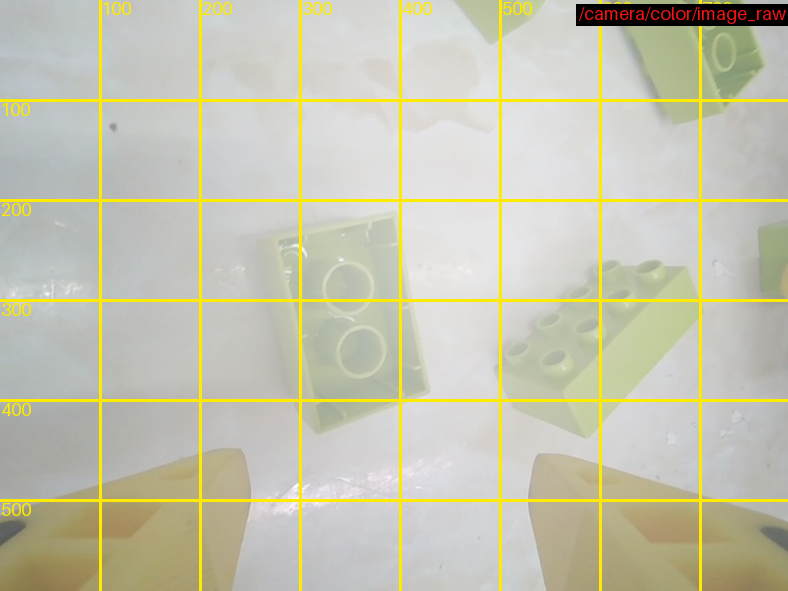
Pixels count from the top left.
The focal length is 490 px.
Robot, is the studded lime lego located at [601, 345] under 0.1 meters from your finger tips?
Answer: Yep.
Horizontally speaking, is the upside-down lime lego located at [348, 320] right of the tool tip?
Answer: Nope.
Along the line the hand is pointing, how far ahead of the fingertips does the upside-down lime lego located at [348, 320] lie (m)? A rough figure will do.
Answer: Approximately 0.04 meters.
